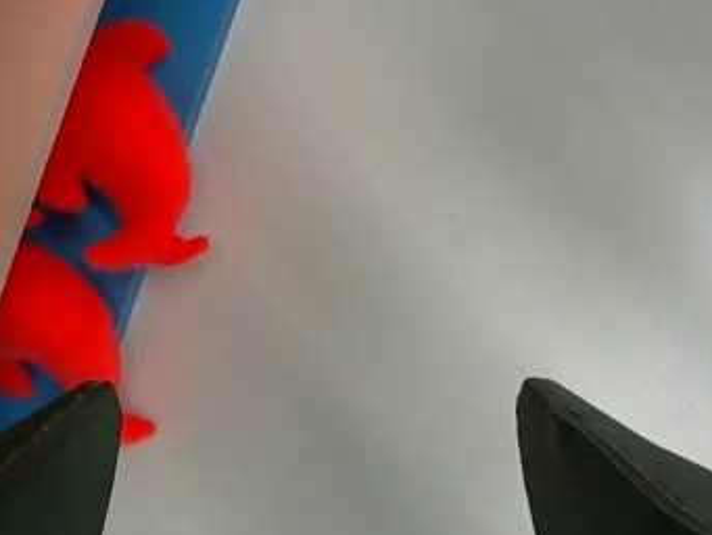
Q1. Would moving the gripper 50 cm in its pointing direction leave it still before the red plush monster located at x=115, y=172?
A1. No

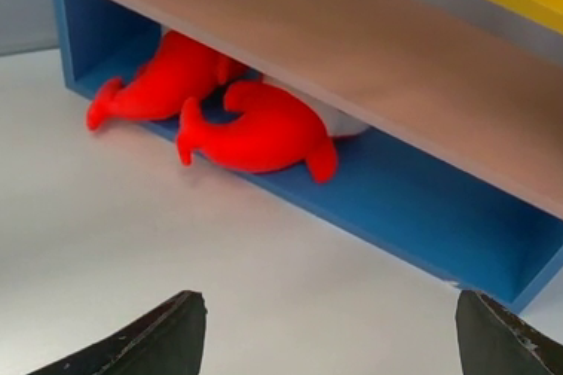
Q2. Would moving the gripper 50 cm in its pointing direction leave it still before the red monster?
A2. No

